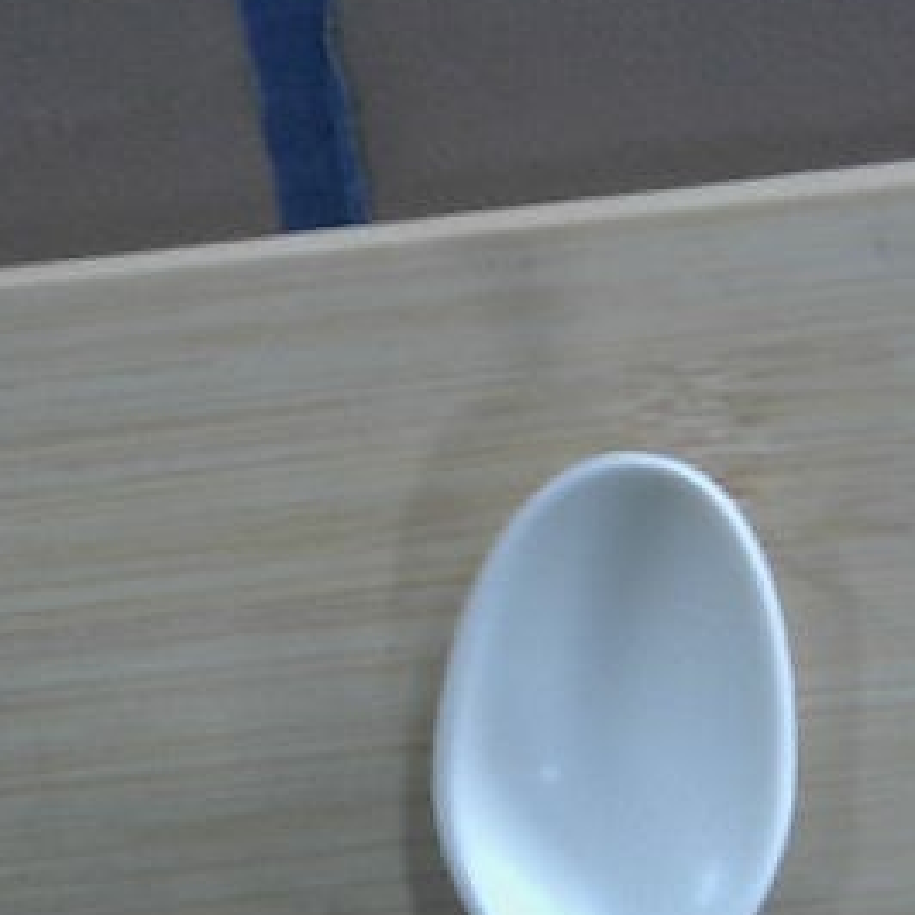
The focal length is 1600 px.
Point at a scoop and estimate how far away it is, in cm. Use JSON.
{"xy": [610, 775], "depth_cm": 14.7}
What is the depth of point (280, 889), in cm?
15.7
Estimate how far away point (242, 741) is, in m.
0.156
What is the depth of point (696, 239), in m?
0.151
